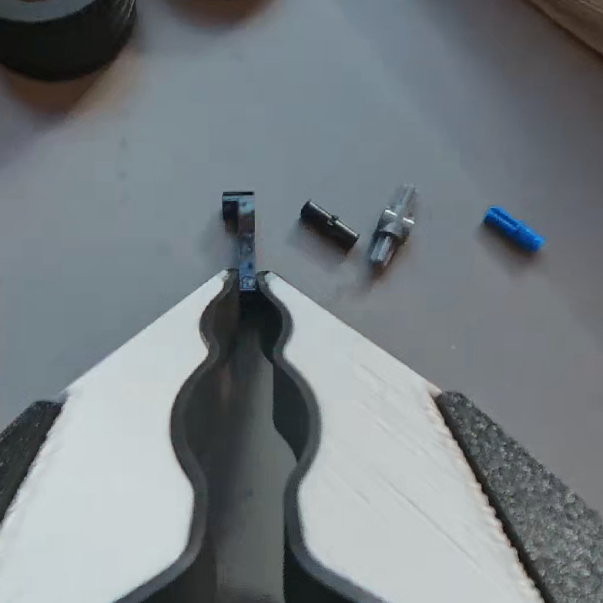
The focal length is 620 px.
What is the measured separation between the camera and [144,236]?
0.510ft

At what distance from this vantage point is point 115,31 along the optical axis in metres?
0.159

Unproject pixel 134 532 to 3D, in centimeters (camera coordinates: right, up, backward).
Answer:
(-2.0, -2.8, -7.1)

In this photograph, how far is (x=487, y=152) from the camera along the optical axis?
17.4 cm

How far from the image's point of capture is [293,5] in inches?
7.04

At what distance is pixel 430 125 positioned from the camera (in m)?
0.174

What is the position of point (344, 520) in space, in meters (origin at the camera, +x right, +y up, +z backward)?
(0.005, -0.027, -0.075)

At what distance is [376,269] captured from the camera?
161 millimetres

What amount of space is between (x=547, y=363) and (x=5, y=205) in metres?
0.142

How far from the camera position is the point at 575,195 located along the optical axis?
174 mm

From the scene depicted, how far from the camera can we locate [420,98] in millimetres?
176

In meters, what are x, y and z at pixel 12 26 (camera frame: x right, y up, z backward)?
(-0.067, 0.063, -0.143)

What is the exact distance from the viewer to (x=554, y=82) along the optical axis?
0.182 meters
